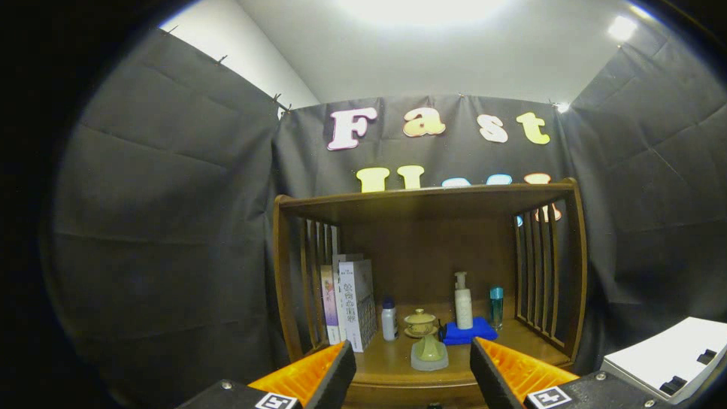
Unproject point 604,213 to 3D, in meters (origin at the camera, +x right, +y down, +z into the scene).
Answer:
(1.119, -0.011, 0.744)

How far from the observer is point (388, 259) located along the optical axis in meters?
0.695

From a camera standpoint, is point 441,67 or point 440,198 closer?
point 440,198

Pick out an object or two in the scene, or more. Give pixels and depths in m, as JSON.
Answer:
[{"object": "lidded cup", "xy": [421, 323], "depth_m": 0.515}, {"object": "blue cloth", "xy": [470, 331], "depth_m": 0.478}, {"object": "worktop", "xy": [386, 364], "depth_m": 0.398}]

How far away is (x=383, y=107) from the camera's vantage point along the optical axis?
1393 millimetres

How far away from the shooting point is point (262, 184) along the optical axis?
1158 mm

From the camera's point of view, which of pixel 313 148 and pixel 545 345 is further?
pixel 313 148

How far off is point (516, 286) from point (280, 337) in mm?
960

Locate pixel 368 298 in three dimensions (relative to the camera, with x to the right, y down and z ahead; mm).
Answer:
(7, 269, 581)

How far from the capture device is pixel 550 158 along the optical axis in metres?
1.091

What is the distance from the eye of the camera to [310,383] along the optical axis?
84 mm

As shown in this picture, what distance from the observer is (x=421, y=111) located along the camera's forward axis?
4.388 feet

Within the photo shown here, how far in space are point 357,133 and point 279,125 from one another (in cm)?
49.8

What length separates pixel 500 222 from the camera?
2.112 ft

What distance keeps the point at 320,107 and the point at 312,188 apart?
63.9 cm

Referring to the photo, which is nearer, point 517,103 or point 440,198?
point 440,198

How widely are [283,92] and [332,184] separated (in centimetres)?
103.0

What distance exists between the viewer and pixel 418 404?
28.2cm
